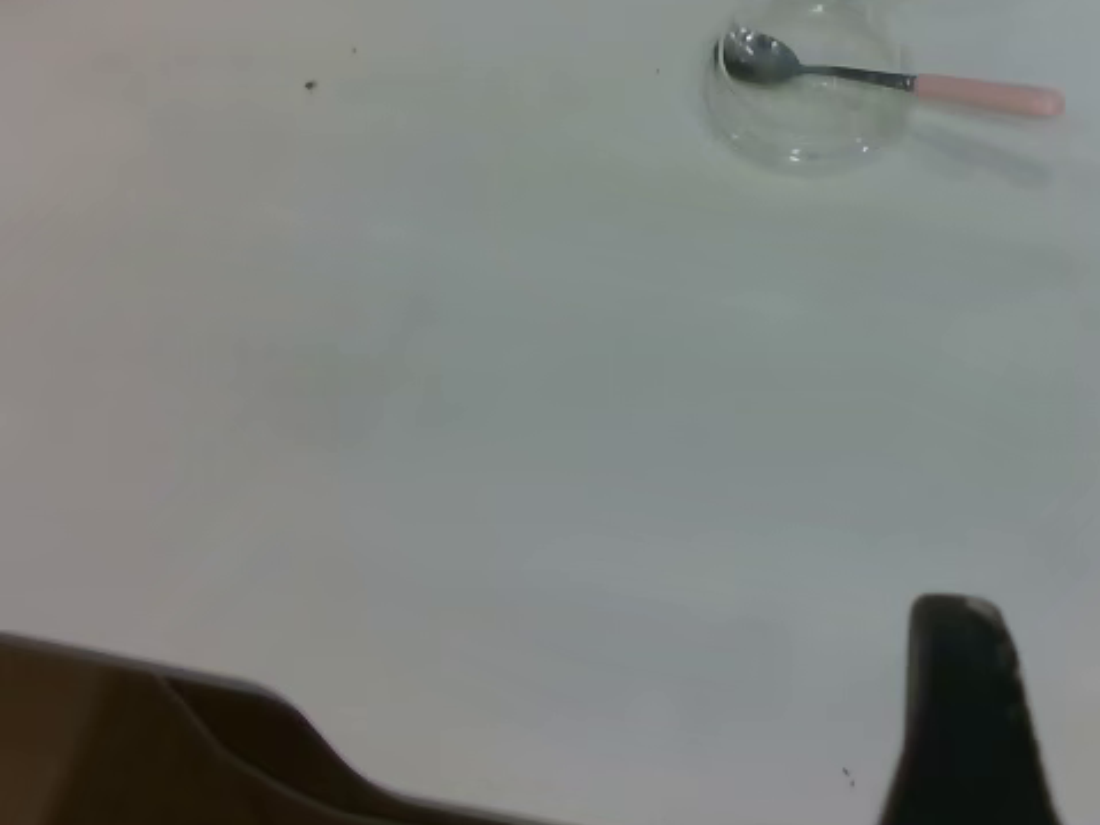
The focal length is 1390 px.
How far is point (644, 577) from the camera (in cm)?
49.3
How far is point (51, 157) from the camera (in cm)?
59.7
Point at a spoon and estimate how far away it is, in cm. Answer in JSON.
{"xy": [758, 58], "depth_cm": 60.1}
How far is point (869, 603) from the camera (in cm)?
48.5
